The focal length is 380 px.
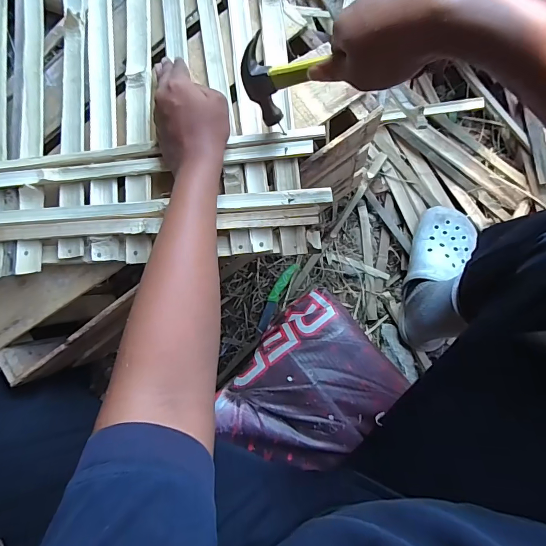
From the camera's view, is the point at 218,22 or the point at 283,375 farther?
the point at 283,375

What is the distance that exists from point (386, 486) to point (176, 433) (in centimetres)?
27.2

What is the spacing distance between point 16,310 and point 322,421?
0.439 m

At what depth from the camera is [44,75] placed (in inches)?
19.07

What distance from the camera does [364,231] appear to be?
80.9 centimetres

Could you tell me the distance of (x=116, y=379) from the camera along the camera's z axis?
290 mm

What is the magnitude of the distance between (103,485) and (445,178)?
76.0 centimetres

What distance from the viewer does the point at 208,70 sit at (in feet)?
1.492

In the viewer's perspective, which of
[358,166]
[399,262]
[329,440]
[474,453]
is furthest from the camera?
[399,262]

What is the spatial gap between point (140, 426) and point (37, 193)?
13.84 inches

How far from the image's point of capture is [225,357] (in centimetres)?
79.6

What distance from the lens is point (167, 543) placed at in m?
0.226

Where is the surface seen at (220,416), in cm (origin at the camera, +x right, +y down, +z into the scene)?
(-7.5, 19.5, 55.2)

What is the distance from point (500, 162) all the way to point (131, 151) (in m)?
0.697

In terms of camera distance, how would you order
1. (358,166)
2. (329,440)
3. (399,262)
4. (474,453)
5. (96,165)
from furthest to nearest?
(399,262) → (358,166) → (329,440) → (96,165) → (474,453)

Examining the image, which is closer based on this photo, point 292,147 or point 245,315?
point 292,147

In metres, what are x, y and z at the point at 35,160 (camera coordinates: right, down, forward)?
(-0.311, -0.147, 0.458)

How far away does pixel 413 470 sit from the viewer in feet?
1.423

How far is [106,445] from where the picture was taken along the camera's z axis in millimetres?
261

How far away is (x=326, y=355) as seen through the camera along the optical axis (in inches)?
22.11

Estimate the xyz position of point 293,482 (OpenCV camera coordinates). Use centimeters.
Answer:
(2.1, 23.6, 47.3)

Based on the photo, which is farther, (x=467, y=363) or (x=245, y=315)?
(x=245, y=315)

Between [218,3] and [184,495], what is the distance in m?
0.536
